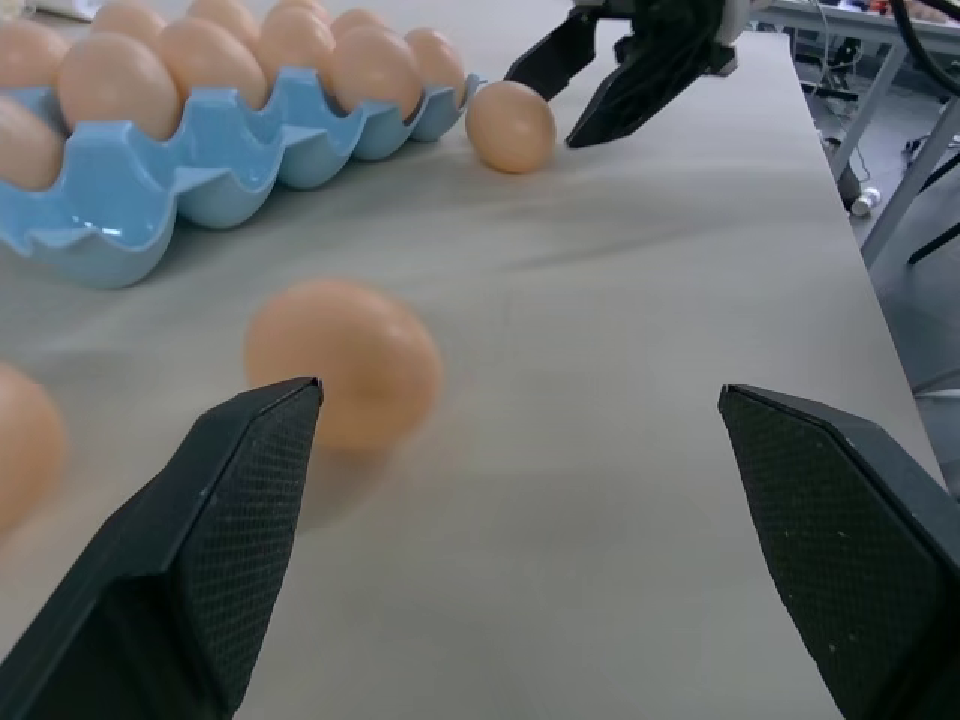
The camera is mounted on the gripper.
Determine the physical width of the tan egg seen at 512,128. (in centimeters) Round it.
4 cm
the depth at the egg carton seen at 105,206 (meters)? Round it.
0.18 m
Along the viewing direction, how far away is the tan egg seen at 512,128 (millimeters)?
257 mm
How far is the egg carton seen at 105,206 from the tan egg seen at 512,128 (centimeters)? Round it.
16 cm
